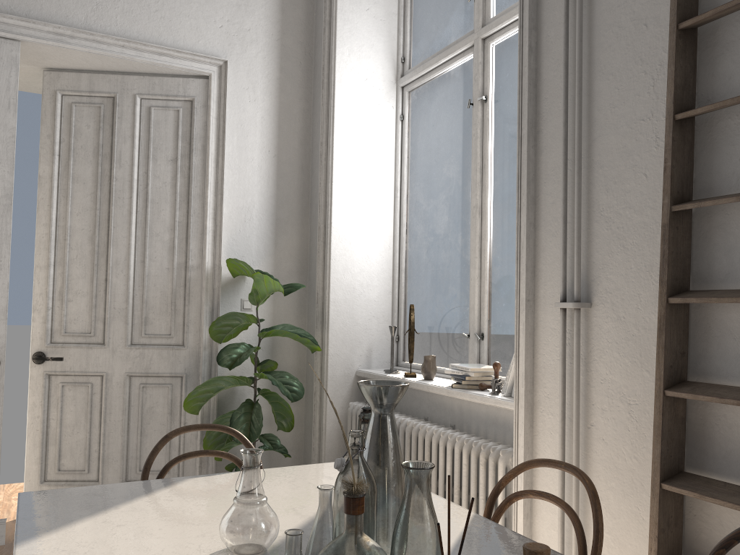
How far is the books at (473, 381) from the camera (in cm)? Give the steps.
Edges: (453, 380), (491, 380)
True size ~ 19.6 cm
Size in pixels = 491 - 453 = 38 px
Focal length ~ 640 px
Distance = focal length * true size / size in pixels = 640 * 19.6 / 38 = 330.1 cm
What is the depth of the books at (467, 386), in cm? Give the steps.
Edges: (451, 385), (478, 387)
True size ~ 13.9 cm
Size in pixels = sqrt((478 - 451)**2 + (387 - 385)**2) = 27 px
Distance = focal length * true size / size in pixels = 640 * 13.9 / 27 = 329.5 cm
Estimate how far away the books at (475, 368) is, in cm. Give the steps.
Edges: (449, 367), (500, 366)
True size ~ 26.1 cm
Size in pixels = sqrt((500 - 449)**2 + (367 - 366)**2) = 51 px
Distance = focal length * true size / size in pixels = 640 * 26.1 / 51 = 327.5 cm
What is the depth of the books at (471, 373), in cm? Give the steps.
Edges: (444, 372), (493, 374)
True size ~ 25.1 cm
Size in pixels = sqrt((493 - 444)**2 + (374 - 372)**2) = 49 px
Distance = focal length * true size / size in pixels = 640 * 25.1 / 49 = 327.8 cm
